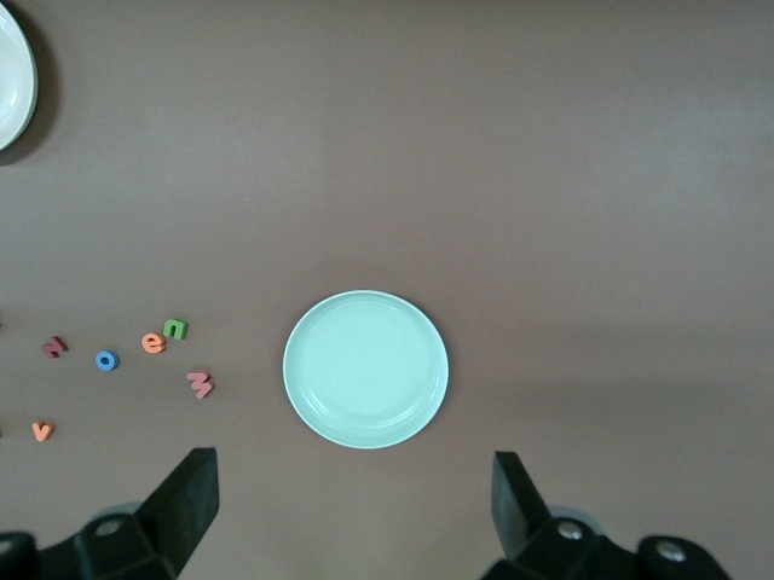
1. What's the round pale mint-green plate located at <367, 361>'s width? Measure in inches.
Around 7.8 in.
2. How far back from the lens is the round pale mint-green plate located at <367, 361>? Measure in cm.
Around 57.9 cm.
